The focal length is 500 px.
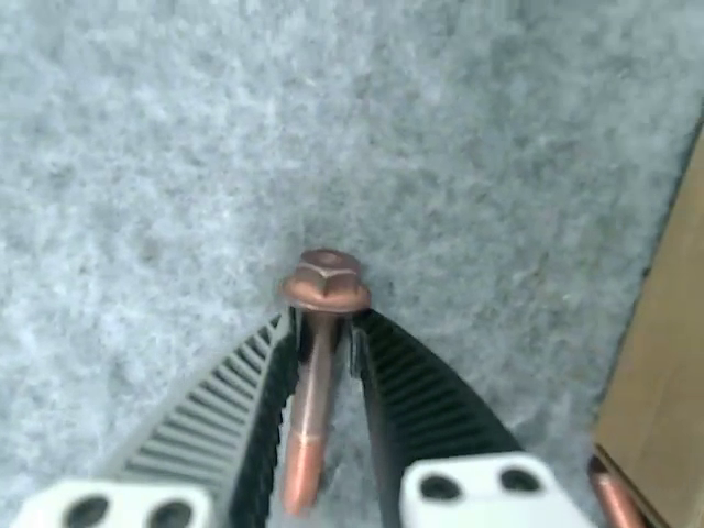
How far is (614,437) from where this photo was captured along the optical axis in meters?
0.128

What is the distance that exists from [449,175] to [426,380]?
0.048 meters

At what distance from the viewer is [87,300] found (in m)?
0.120

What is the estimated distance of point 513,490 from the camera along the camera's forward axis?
0.246ft

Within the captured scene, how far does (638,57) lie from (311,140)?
0.075 m

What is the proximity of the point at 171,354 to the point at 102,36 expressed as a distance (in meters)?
0.073

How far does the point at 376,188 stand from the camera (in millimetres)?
115

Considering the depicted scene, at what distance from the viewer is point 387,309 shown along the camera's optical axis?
0.123 meters

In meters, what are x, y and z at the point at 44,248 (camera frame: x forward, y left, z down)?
(0.116, 0.071, -0.005)

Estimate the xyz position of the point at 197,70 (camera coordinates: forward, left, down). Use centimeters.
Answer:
(10.6, 3.3, -4.2)

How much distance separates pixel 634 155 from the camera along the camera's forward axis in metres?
0.116

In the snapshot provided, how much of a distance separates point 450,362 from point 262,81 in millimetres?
81

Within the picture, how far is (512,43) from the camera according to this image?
108 mm

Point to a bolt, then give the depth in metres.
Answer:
(311,407), 0.119 metres

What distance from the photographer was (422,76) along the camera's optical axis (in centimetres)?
10.9
